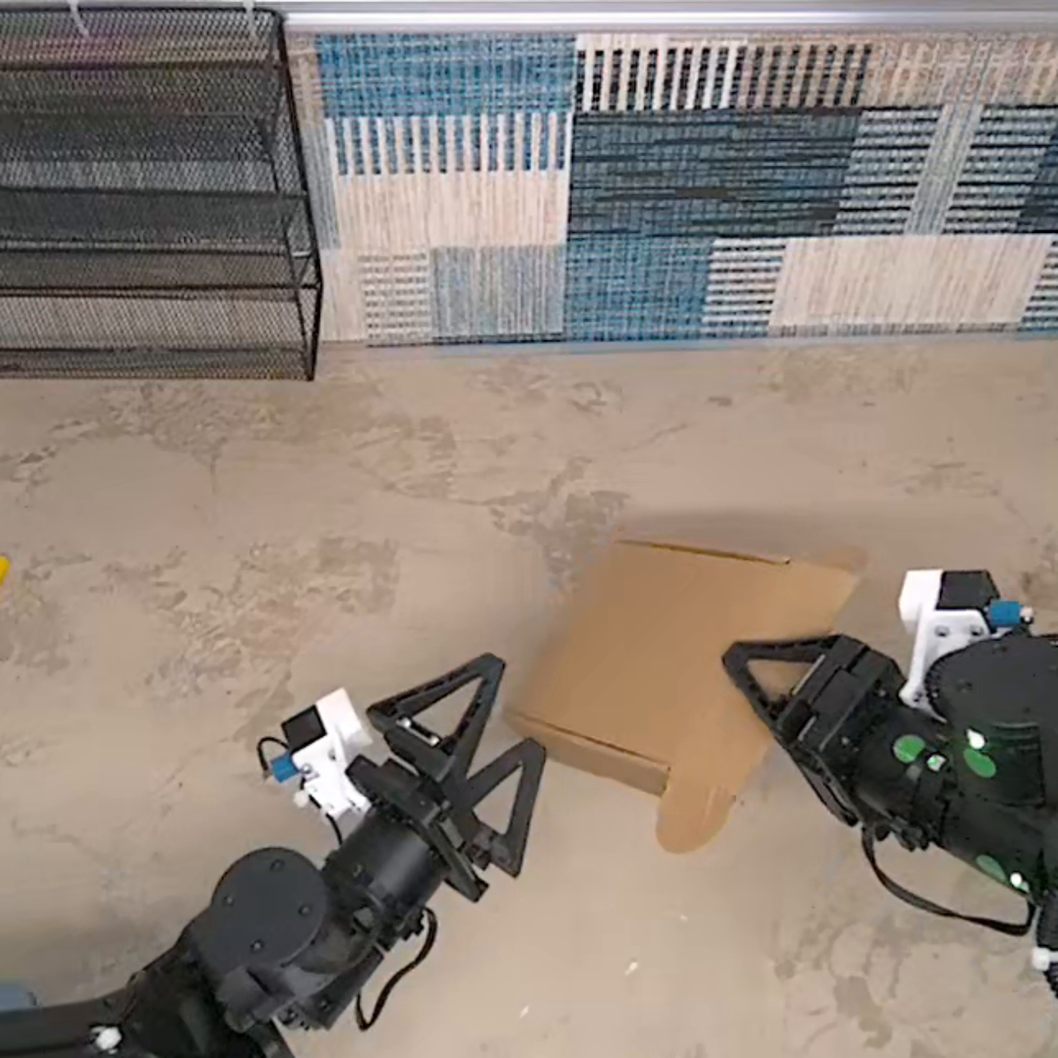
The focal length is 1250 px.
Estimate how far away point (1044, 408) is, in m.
1.205
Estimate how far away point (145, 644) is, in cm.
103.0
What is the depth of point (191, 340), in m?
1.256
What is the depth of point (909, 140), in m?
1.118
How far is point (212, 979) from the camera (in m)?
0.576
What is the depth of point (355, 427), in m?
1.186
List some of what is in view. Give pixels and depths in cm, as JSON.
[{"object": "black wire mesh shelf", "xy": [69, 191], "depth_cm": 112.6}]
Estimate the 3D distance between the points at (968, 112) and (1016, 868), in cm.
74.5
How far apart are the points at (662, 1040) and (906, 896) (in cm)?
28.5
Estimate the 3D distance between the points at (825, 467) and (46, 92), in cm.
75.9
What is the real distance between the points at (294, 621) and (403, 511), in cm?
15.1
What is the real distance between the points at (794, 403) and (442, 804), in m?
0.683
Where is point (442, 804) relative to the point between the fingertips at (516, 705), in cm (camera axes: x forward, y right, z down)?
-8.6, -4.1, 3.6
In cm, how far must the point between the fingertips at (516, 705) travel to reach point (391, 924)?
14.6
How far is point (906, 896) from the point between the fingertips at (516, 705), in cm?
23.8
